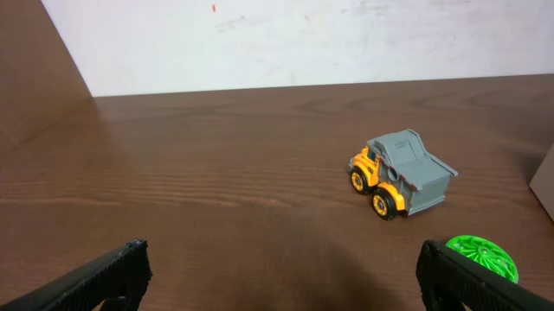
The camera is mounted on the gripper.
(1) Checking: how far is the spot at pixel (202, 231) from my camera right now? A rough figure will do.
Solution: About 31cm.
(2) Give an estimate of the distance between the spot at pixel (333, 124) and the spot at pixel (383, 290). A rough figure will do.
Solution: About 28cm.
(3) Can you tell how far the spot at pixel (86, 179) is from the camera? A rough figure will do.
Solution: About 41cm.
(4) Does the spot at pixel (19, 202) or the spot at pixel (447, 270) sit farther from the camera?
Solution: The spot at pixel (19, 202).
